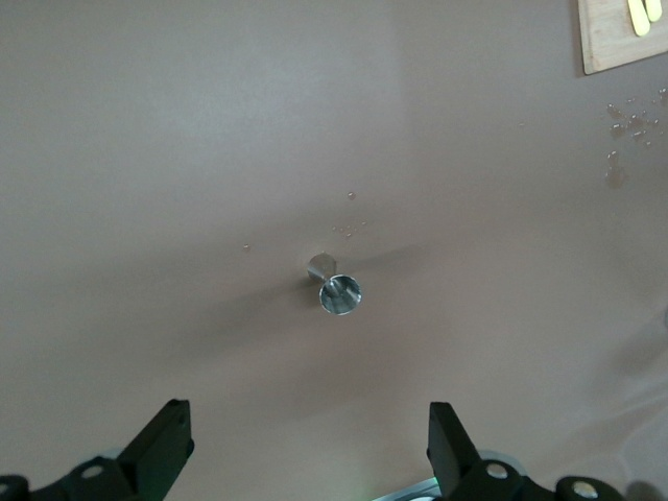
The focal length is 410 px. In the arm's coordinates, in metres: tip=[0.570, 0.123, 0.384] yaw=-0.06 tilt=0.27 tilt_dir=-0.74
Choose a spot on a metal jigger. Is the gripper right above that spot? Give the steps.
Metal jigger: at (339, 291)
Spot straight below the gripper: (266, 228)
Offset right in the picture ≈ 0.077 m
Offset up in the picture ≈ -0.062 m
Picture right, in the arm's axes = (cos(yaw), sin(yaw)) = (cos(-0.06), sin(-0.06)) = (0.998, -0.060)
Picture up, in the arm's axes = (-sin(yaw), cos(yaw)) = (0.060, 0.998)
Move = offset right × picture right + offset up × picture up = 0.077 × (0.998, -0.060) + (-0.062) × (0.060, 0.998) = (0.073, -0.066) m
Goal = tip + move = (0.570, 0.123) + (0.073, -0.066) = (0.643, 0.057) m
Length of the move = √(0.073² + (-0.066)²) = 0.098 m
Lined up (within 0.02 m)? 0.098 ≥ 0.02, so no
